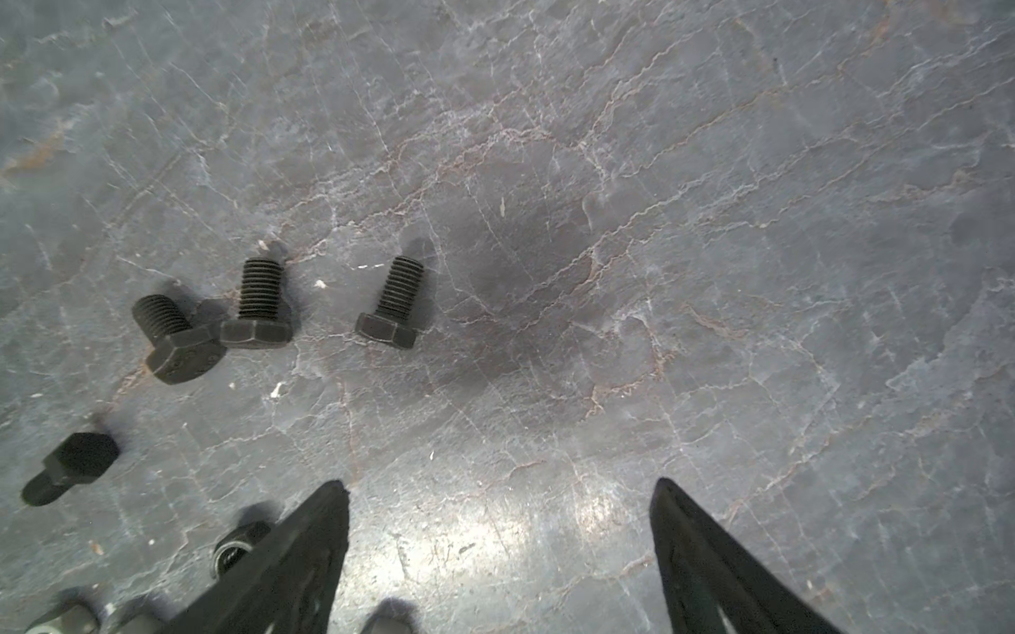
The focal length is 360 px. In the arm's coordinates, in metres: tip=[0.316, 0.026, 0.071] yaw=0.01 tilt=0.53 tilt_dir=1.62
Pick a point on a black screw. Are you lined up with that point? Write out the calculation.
Black screw: at (382, 326)
Going straight down, the gripper lands at: (497, 436)
Gap right in the image ≈ -0.044 m
Gap up in the image ≈ 0.045 m
Image right, in the arm's axes = (cos(yaw), sin(yaw)) = (cos(0.01), sin(0.01)) = (1.000, 0.010)
Image up, in the arm's axes = (-sin(yaw), cos(yaw)) = (-0.010, 1.000)
Move = gap right × image right + gap up × image up = -0.044 × (1.000, 0.010) + 0.045 × (-0.010, 1.000) = (-0.044, 0.045) m
Goal = tip + move = (0.316, 0.026) + (-0.044, 0.045) = (0.272, 0.071) m
Length of the move = √((-0.044)² + 0.045²) = 0.063 m
Lined up (within 0.02 m)? 0.063 ≥ 0.02, so no
